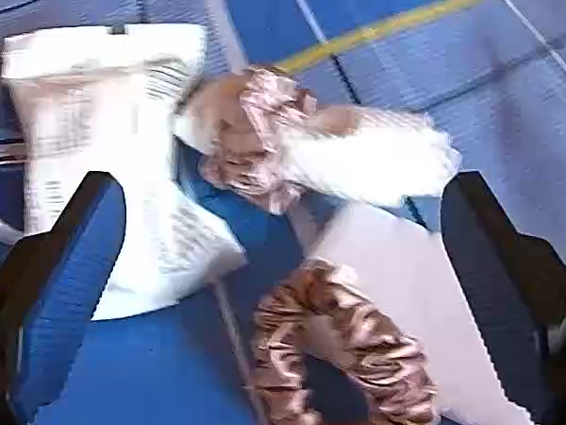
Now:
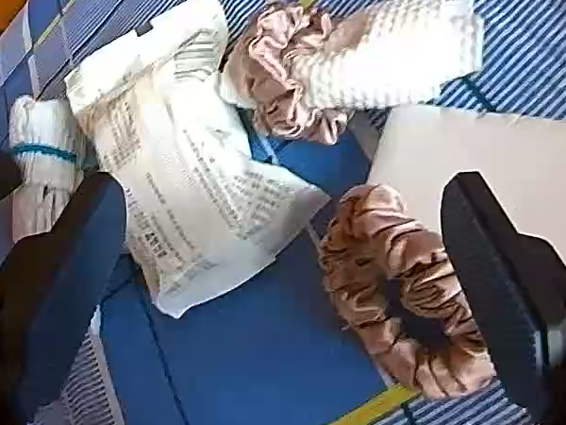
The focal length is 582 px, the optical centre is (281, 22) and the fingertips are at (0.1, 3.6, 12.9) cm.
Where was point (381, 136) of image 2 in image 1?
[329, 222]
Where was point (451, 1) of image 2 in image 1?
[432, 130]
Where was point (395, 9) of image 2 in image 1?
[380, 118]
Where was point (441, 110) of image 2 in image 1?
[396, 219]
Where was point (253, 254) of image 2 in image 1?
[159, 291]
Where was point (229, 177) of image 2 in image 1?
[168, 209]
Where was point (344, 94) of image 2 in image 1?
[313, 174]
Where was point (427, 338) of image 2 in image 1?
[337, 415]
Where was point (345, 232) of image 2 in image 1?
[300, 298]
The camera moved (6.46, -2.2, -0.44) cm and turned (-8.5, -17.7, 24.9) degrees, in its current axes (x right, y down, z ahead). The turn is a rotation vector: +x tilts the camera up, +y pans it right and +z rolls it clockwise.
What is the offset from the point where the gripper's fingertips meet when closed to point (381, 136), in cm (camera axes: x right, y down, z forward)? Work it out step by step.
Same point in image 1: (329, 222)
Lens distortion: small
Corrected for the turn = (329, 222) rotated by (8.5, 17.7, -24.9) degrees = (579, 65)
Shift in x = 579 - 381 = 198 px
Pixels from centre = 579 - 281 = 298 px
Depth = (focal length * move right - pixels from centre * move ahead) / shift = (582 * 6.46 - 298 * (-0.44)) / 198 = (3759.72 - (-131.12)) / 198 = 3890.84 / 198 = 19.7 cm
Right of the camera = (x - centre x) * depth / focal length = (381 - 281) * 19.7 / 582 = 3.4 cm
Down from the camera = (y - centre y) * depth / focal length = (136 - 22) * 19.7 / 582 = 3.9 cm
Offset = (right, down, depth) - fingertips = (3.4, 3.9, 19.7) - (0.1, 3.6, 12.9) = (3.3, 0.3, 6.8) cm
Would the fingertips close on that exact spot? no
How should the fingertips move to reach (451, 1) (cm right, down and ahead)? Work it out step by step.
Same point in image 1: (432, 130)
Lens distortion: small
Corrected for the turn = (432, 130) rotated by (8.5, 17.7, -24.9) degrees = (659, -72)
Shift in x = 659 - 451 = 208 px
Pixels from centre = 659 - 281 = 378 px
Depth = (focal length * move right - pixels from centre * move ahead) / shift = (582 * 6.46 - 378 * (-0.44)) / 208 = (3759.72 - (-166.32)) / 208 = 3926.04 / 208 = 18.9 cm
Right of the camera ~ 5.7 cm
Down from the camera ~ -0.7 cm
Offset = (right, down, depth) - fingertips = (5.7, -0.7, 18.9) - (0.1, 3.6, 12.9) = (5.6, -4.3, 6.0) cm
Would the fingertips close on that exact spot? no
